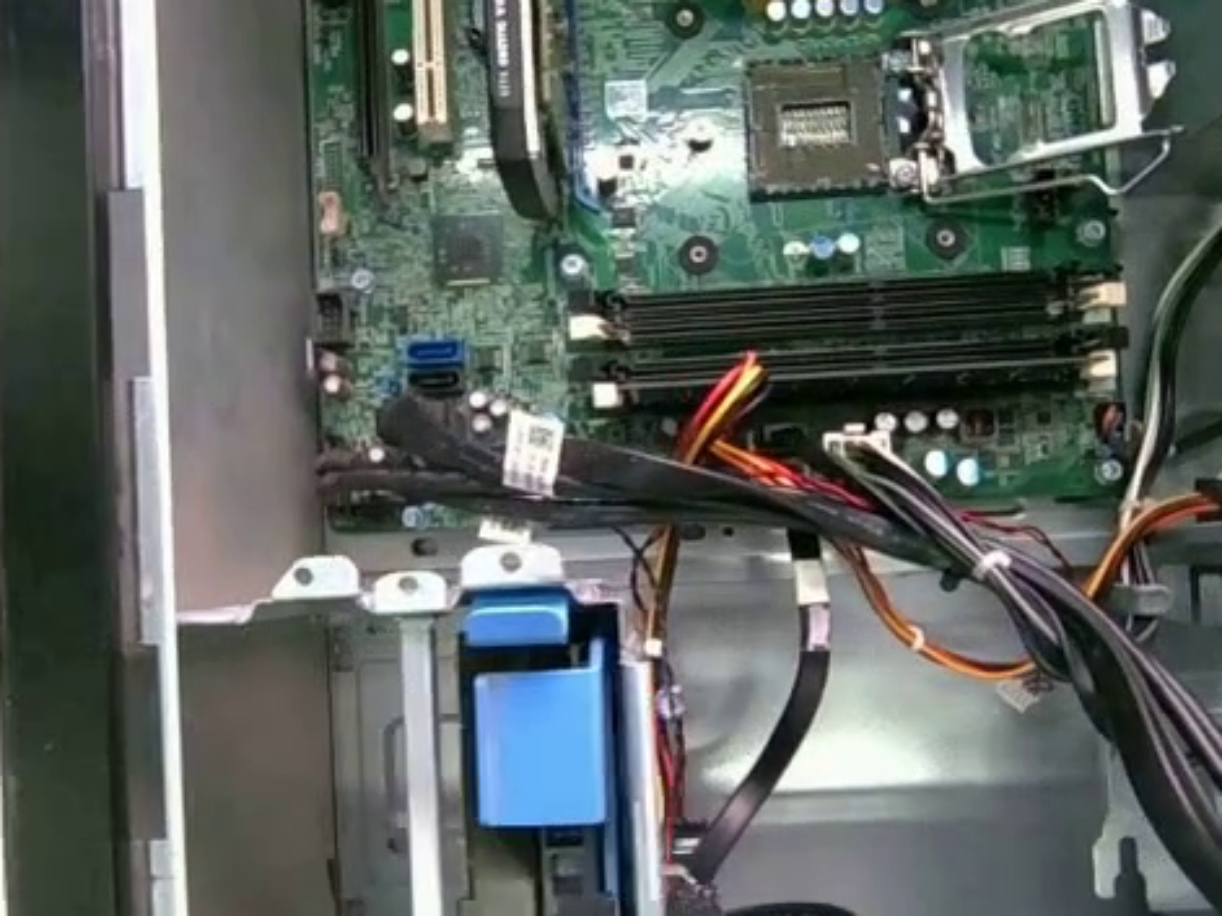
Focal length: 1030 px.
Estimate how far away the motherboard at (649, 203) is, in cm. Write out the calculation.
Actual span ≈ 24.2 cm
Endpoints: (317, 203), (1109, 203)
Apparent span = 1109 - 317 = 792 px
Distance = focal length · actual span / apparent span = 1030 · 24.2 / 792 = 31.5 cm
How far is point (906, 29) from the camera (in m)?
0.313
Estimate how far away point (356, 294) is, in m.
0.321
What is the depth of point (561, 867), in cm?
17.9
